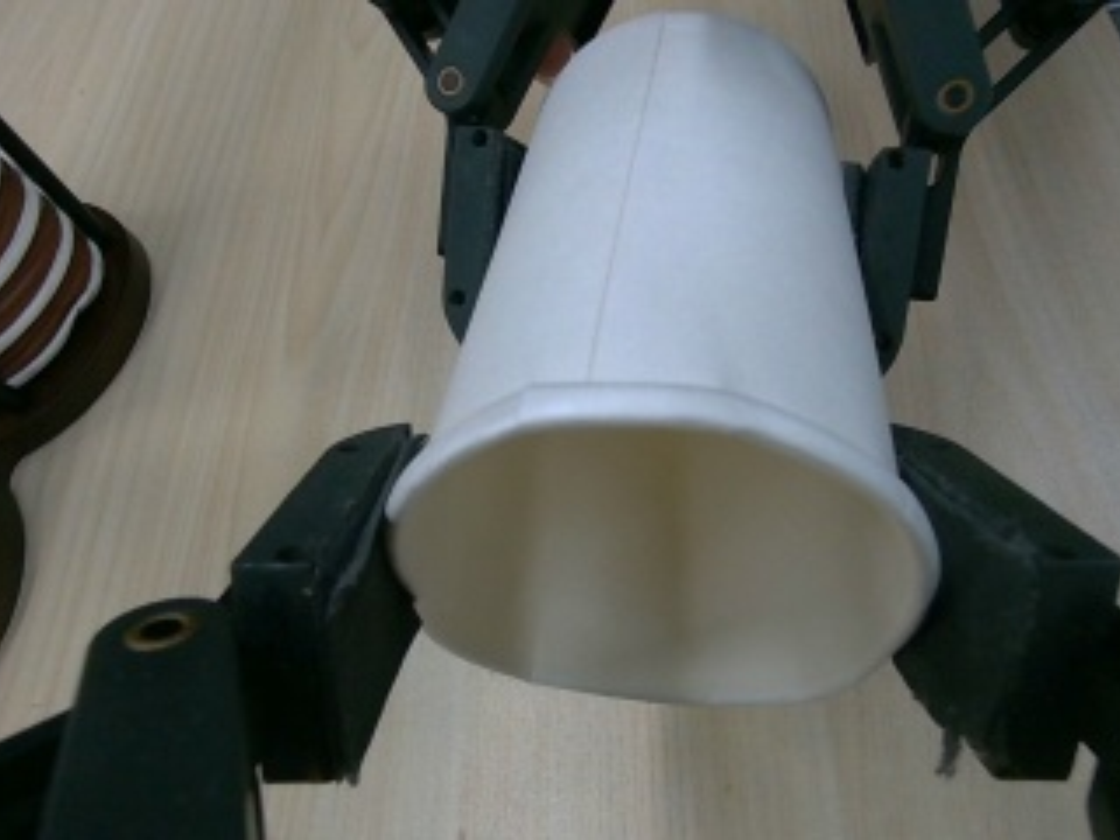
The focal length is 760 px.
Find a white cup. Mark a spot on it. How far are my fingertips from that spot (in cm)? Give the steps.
Where the fingertips would meet: pixel (638, 471), depth ~ 11.4 cm
White cup: pixel (663, 540), depth ~ 7.5 cm
Ahead = object depth - fingertip depth = 7.5 - 11.4 = -3.9 cm
Right of the fingertips ~ -0.1 cm
Down from the fingertips ~ 0.4 cm
Distance = sqrt(ahead**2 + right**2 + down**2) = sqrt((-3.9)**2 + (-0.1)**2 + 0.4**2) = 3.9 cm
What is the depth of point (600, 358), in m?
0.067
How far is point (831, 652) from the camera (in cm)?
8.2
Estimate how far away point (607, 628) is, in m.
0.085
